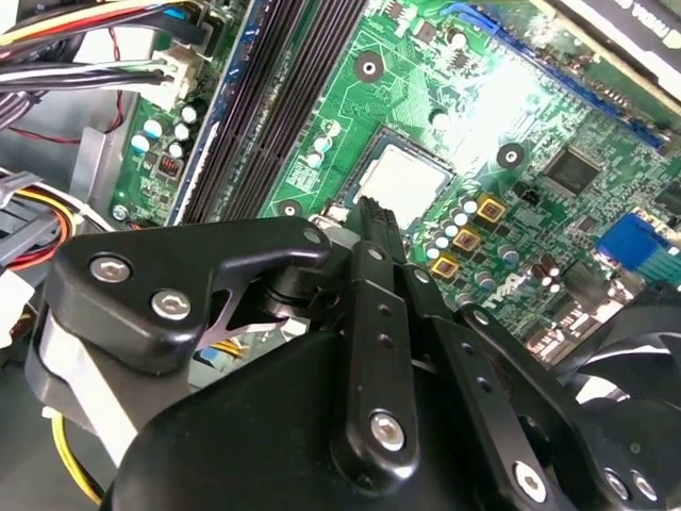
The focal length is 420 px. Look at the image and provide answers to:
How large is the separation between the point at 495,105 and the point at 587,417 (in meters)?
0.132

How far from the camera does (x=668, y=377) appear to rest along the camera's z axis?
0.157m

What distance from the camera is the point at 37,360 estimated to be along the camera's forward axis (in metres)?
0.078

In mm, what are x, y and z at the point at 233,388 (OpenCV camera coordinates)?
(-17, 21, 66)

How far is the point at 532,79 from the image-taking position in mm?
174

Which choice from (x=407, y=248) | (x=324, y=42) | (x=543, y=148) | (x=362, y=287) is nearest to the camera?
(x=362, y=287)

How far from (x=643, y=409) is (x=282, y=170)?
6.69 inches

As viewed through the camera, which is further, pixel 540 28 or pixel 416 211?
pixel 416 211

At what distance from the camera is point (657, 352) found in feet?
0.549

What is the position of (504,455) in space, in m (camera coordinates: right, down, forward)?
(0.027, 0.033, 0.068)

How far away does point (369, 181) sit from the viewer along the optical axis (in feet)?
0.637

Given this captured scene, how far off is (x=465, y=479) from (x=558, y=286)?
6.73 inches

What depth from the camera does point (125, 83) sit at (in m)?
0.143

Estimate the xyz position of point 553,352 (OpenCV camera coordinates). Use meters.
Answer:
(0.122, 0.057, 0.239)

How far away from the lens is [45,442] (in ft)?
0.715

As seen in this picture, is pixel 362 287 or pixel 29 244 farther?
pixel 29 244

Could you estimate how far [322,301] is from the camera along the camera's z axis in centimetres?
11.2

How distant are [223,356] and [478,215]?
0.177m

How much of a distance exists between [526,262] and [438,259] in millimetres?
48

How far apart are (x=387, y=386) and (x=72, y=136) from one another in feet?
0.686

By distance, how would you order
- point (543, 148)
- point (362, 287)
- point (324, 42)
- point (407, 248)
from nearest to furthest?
point (362, 287) → point (324, 42) → point (543, 148) → point (407, 248)

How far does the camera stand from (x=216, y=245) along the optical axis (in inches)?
3.62

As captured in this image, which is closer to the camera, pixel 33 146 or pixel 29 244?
pixel 29 244
